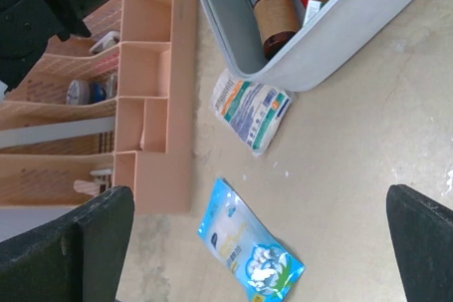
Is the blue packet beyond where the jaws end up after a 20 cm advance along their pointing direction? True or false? False.
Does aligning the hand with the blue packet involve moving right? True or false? False.
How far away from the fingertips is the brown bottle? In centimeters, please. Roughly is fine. About 34 cm.
